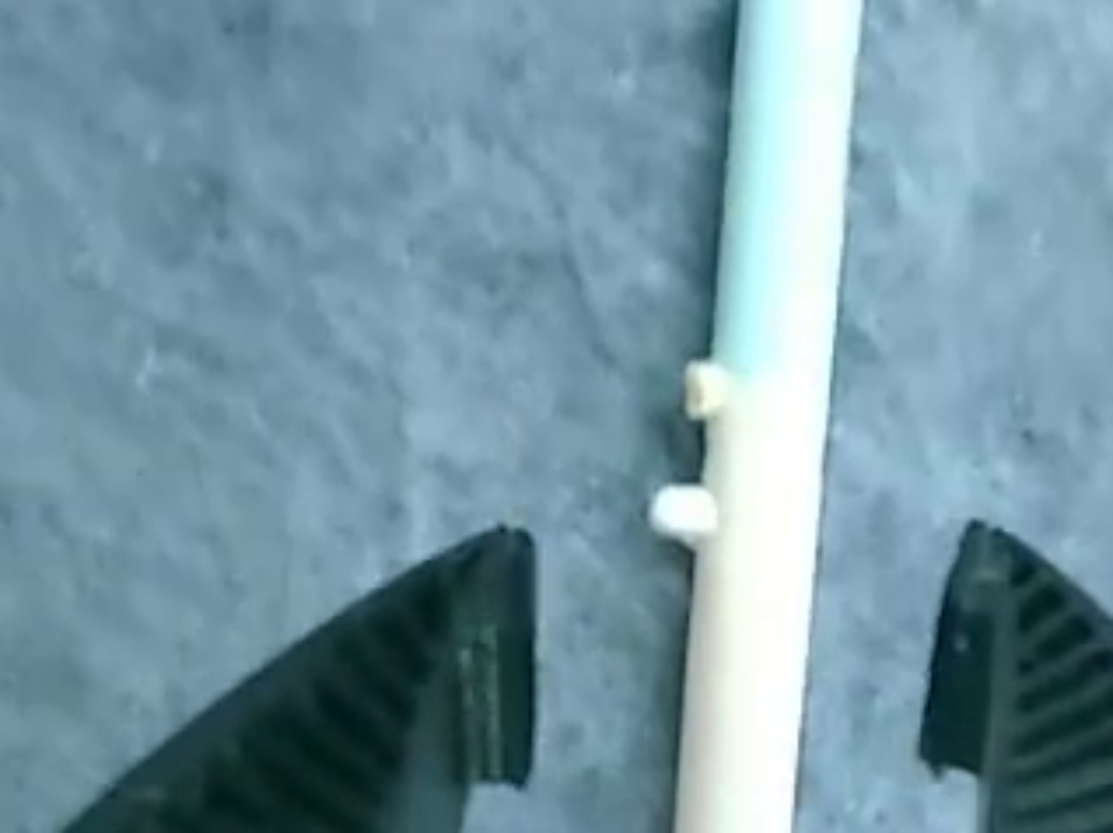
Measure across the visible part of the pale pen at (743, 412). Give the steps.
True size ≈ 1.4 cm
Edge pixels: (689, 408), (828, 420)
Size in the image = √((828 − 689)² + (420 − 408)²) = 140 px
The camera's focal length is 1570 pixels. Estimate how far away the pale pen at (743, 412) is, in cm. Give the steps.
Depth = focal length × true size / size in the image = 1570 × 1.4 / 140 = 15.7 cm
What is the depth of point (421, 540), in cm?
16.4
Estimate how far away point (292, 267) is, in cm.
16.1
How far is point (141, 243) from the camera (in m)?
0.16
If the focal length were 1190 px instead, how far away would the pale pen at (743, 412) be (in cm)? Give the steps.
Depth = focal length × true size / size in the image = 1190 × 1.4 / 140 = 11.9 cm
